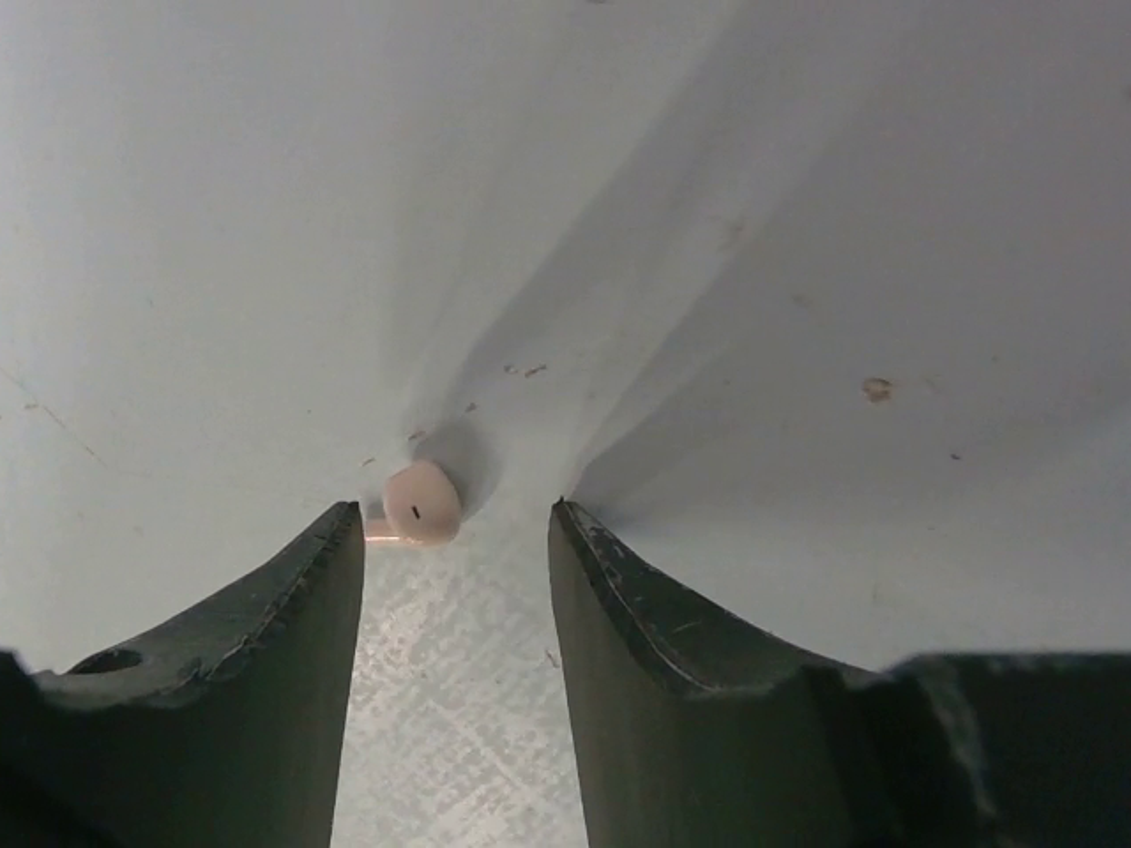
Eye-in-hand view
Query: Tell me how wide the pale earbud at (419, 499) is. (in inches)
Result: It measures about 0.7 inches.
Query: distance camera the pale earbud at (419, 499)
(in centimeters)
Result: The camera is 15.9 centimeters from the pale earbud at (419, 499).
